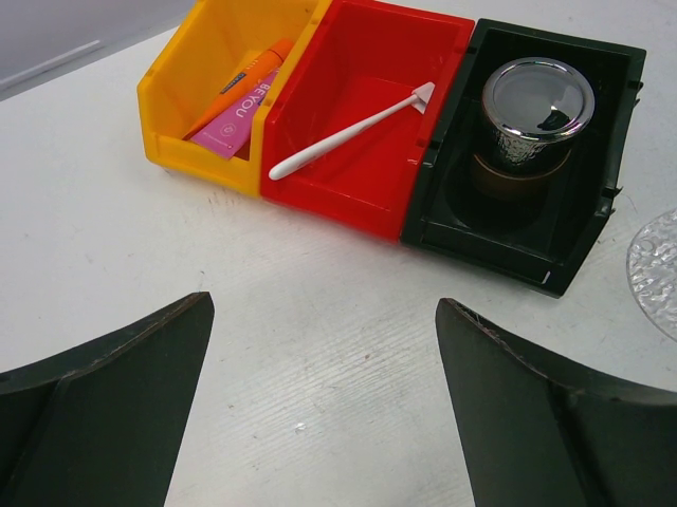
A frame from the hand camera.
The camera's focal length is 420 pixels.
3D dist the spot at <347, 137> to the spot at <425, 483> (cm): 26.6
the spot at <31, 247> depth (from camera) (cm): 39.0
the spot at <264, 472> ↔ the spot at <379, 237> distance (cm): 19.1
